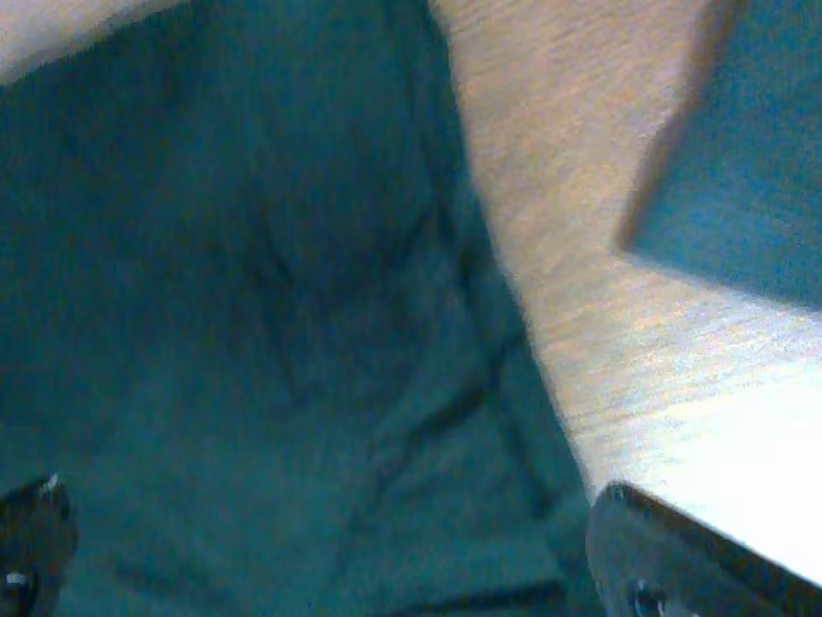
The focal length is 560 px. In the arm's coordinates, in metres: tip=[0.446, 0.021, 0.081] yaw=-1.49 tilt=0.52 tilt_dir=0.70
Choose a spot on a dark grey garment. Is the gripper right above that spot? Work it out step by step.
Dark grey garment: at (764, 215)
Spot straight below the gripper: (419, 413)
Gap right in the image: about 0.093 m
Gap up in the image: about 0.061 m
Image right, in the arm's axes = (cos(yaw), sin(yaw)) = (cos(-1.49), sin(-1.49)) = (0.081, -0.997)
Image up, in the arm's axes = (-sin(yaw), cos(yaw)) = (0.997, 0.081)
Move = gap right * image right + gap up * image up = 0.093 * (0.081, -0.997) + 0.061 * (0.997, 0.081) = (0.068, -0.088) m
New position = tip + move = (0.446, 0.021) + (0.068, -0.088) = (0.514, -0.067) m
Distance to move = sqrt(0.068^2 + (-0.088)^2) = 0.111 m
Lined up (within 0.02 m)? 0.111 >= 0.02, so no
